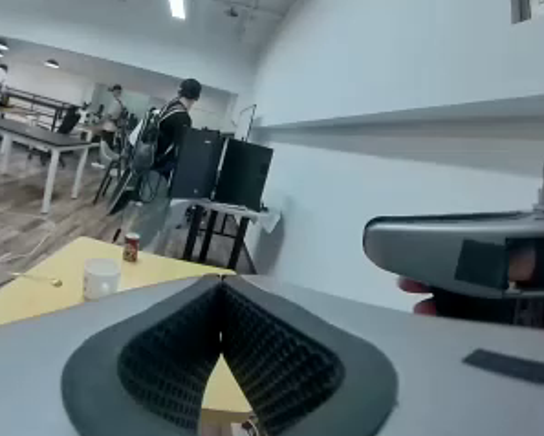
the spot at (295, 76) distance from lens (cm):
225
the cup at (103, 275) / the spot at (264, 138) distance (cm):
309
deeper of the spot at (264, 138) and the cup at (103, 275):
spot at (264, 138)
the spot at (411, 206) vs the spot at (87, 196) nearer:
spot at (411, 206)
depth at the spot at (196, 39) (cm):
418
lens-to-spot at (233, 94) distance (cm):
474
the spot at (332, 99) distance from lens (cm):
154
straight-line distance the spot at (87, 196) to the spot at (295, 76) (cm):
291
